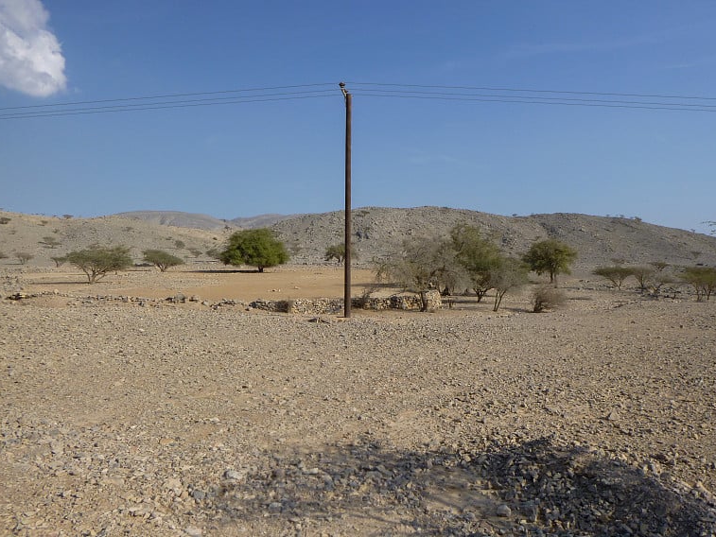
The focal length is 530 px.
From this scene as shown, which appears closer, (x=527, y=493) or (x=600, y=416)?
(x=527, y=493)

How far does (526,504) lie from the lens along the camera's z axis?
194 inches

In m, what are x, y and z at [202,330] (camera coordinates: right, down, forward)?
(-4.00, 1.60, 13.63)

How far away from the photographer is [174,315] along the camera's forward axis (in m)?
16.3

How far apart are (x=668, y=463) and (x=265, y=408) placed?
5.05 m

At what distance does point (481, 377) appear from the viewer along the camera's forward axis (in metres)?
9.47

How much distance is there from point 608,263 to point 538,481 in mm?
73540

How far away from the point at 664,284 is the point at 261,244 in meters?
35.6

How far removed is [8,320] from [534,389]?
38.9ft

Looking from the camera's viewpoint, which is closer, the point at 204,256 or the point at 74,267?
the point at 74,267

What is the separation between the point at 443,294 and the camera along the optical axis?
28.9 meters

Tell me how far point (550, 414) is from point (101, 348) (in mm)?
8702

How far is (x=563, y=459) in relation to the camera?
5.52 metres

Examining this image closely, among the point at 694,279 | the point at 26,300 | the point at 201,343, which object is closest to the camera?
the point at 201,343

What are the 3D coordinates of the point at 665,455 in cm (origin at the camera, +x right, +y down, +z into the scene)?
(324, 197, 559)

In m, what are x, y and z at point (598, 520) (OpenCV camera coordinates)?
(2.09, 2.19, 4.61)

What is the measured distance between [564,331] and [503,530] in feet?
36.6

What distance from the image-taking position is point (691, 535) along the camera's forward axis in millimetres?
4204

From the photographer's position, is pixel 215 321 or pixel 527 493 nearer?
pixel 527 493

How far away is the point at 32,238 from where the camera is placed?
240ft

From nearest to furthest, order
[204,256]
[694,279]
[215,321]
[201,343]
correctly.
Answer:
1. [201,343]
2. [215,321]
3. [694,279]
4. [204,256]

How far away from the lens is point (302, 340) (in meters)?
13.0

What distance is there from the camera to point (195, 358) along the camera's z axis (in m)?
10.6
